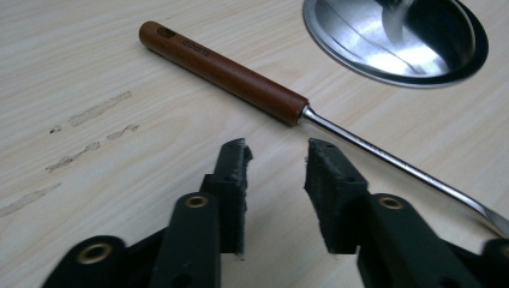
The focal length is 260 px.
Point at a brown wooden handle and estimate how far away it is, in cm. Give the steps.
Pixel: (239, 81)
Opposite edges: (215, 83), (227, 59)
Size in the image = √((227 - 215)² + (83 - 59)²) = 27 px
Actual size ≈ 1.7 cm
Depth = focal length × actual size / size in the image = 260 × 1.7 / 27 = 16.4 cm
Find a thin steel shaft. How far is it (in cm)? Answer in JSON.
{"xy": [493, 220], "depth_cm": 13.2}
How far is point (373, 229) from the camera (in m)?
0.066
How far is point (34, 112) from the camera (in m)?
0.160
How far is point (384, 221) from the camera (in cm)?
6.3
